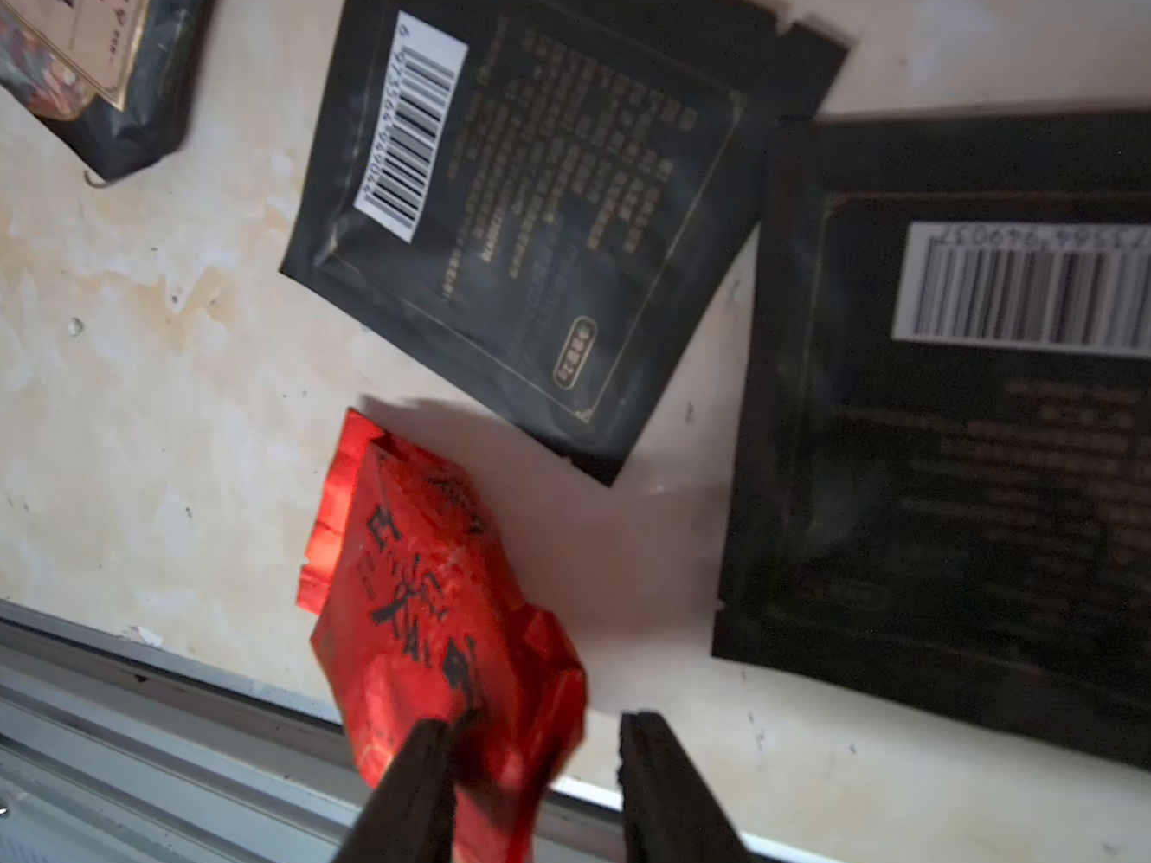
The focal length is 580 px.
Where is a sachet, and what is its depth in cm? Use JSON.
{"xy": [1043, 459], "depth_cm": 8.8}
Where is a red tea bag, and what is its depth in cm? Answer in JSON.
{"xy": [432, 603], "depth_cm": 10.1}
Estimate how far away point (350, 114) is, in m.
0.125
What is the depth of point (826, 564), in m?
0.105
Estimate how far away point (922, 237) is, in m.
0.089
